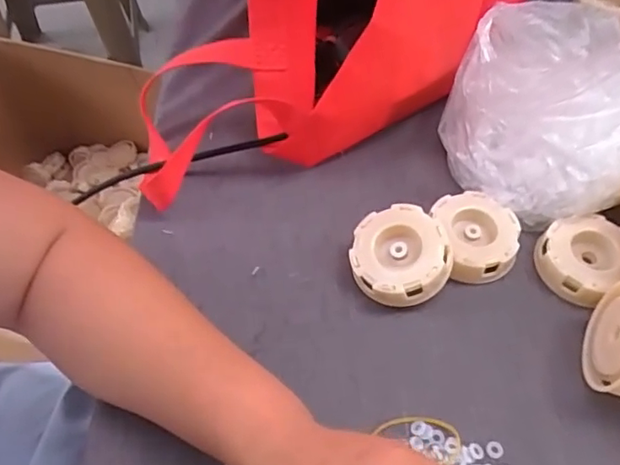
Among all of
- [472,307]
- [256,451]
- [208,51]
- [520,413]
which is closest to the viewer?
[256,451]

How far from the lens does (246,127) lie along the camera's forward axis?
1.544ft

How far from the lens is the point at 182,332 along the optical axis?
0.297m

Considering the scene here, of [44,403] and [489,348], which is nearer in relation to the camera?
[489,348]

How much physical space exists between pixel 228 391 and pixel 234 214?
17.3 cm

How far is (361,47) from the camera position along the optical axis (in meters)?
0.353

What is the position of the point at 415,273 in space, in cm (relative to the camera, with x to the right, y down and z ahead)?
(6.7, 2.6, 35.4)

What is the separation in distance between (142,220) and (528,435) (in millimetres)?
297

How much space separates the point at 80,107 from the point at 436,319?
0.970 metres

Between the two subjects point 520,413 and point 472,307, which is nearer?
point 520,413

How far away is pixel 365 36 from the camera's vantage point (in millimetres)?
351

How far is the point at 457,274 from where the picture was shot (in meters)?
0.379

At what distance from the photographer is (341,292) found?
38.1 cm

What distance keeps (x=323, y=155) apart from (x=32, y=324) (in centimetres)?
23.4

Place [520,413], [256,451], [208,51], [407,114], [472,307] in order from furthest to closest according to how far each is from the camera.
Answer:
[407,114], [208,51], [472,307], [520,413], [256,451]

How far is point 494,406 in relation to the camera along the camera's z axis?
0.338 m

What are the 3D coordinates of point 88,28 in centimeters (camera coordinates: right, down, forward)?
(-57.6, -53.2, 147.6)

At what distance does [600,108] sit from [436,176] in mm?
122

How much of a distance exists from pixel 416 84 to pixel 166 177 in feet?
0.640

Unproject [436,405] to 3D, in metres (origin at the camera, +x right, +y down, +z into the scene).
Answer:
(0.077, 0.105, 0.338)

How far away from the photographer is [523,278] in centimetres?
38.8

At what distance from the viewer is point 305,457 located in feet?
0.747
